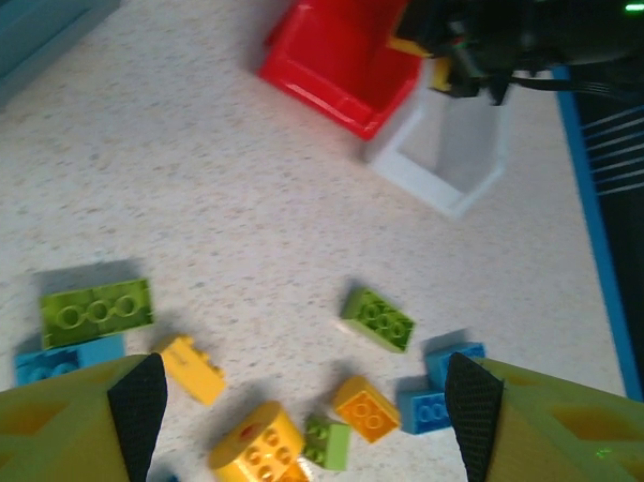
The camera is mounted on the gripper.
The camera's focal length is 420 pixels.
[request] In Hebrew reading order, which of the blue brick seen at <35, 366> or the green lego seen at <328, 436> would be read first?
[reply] the green lego
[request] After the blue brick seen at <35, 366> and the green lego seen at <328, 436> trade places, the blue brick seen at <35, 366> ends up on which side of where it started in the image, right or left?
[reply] right
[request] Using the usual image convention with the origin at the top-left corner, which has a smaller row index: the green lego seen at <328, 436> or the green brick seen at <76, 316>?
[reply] the green brick
